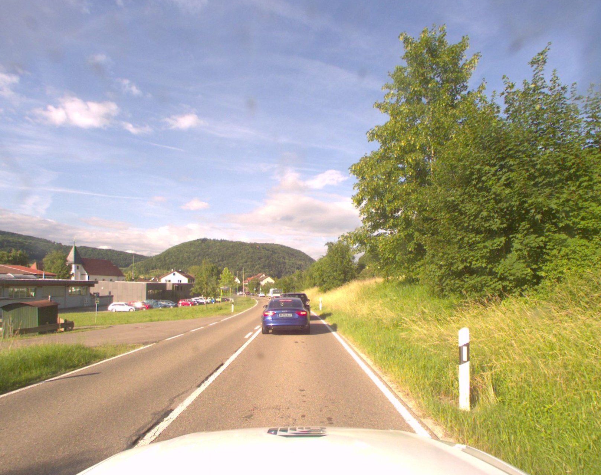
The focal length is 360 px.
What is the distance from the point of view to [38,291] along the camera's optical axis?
54.3 meters

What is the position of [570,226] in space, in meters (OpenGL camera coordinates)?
(8.18, 0.26, -11.26)

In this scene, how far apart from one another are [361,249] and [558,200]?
11342 millimetres

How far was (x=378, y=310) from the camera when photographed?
17.5 meters

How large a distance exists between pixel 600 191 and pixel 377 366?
8.95m

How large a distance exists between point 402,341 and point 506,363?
4019 mm

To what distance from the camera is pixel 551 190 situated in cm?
1153

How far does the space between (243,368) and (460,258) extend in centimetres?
951

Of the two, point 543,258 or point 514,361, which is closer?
point 514,361

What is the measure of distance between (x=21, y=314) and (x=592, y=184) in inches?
1018

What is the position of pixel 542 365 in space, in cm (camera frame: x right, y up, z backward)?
(365, -191, -528)

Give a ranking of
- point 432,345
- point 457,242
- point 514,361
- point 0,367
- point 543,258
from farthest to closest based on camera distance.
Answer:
1. point 457,242
2. point 543,258
3. point 432,345
4. point 0,367
5. point 514,361

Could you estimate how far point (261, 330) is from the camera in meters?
14.7

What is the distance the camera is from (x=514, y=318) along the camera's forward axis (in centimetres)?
741

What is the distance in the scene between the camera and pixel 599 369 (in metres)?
4.56

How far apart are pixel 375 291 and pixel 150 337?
67.2ft

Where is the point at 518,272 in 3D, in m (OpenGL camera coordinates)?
(6.56, -1.08, -10.95)

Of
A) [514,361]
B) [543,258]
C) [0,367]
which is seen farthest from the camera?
[543,258]

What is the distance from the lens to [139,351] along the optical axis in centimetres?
915

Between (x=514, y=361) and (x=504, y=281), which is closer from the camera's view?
(x=514, y=361)

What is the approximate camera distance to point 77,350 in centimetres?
813

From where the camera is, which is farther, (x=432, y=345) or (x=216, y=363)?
(x=432, y=345)

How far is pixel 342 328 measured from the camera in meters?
13.9
